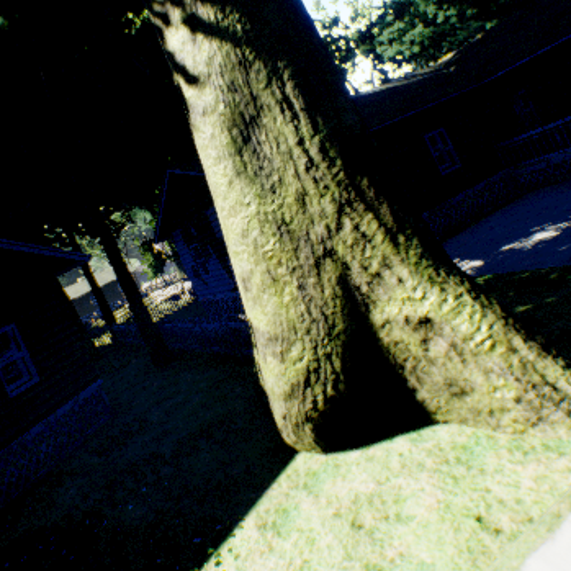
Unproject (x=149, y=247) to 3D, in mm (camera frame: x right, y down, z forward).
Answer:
(-15434, -4306, 57457)

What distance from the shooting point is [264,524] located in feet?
21.8

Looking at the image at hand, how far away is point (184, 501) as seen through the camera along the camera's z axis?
807 cm

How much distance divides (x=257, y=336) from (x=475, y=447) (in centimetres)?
317

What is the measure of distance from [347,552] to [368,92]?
21.9 metres

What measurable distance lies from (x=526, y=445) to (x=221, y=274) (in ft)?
54.0

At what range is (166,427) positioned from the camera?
11868mm

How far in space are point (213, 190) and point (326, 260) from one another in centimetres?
214

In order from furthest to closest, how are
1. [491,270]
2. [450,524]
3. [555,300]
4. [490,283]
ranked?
[491,270] > [490,283] > [555,300] > [450,524]

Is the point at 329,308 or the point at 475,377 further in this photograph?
the point at 329,308

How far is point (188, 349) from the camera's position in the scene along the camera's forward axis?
18968 millimetres

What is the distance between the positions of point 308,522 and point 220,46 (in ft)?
20.2

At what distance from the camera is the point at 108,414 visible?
1502 centimetres

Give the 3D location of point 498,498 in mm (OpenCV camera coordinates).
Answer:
(1935, 1938, 5461)

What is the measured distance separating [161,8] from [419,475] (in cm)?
729

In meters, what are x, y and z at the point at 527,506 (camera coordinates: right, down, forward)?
(2.09, 1.90, 5.21)

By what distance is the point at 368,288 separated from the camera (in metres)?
6.98

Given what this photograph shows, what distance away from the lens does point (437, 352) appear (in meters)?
6.66

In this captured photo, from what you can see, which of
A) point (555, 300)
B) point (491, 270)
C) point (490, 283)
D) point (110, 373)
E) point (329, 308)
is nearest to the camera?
point (329, 308)

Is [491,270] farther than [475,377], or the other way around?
[491,270]

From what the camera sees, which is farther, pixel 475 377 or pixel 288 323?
pixel 288 323

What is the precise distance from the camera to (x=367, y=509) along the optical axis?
240 inches

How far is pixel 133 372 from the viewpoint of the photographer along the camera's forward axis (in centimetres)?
2043
